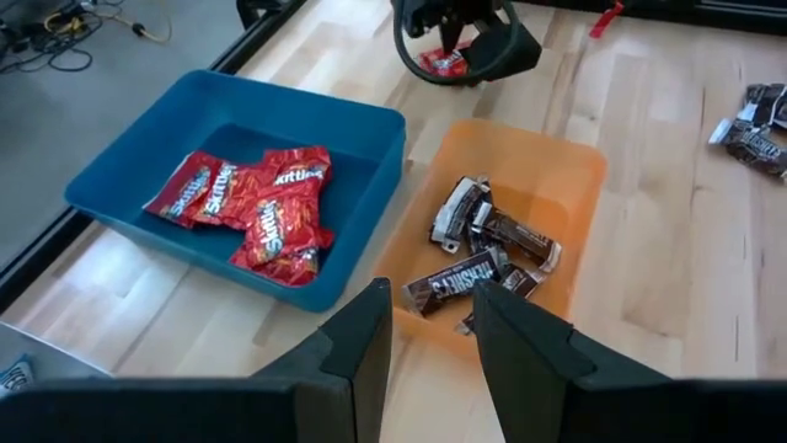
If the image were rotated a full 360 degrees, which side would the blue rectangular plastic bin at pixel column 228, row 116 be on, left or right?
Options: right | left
left

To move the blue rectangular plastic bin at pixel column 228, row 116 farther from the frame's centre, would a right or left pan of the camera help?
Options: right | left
right

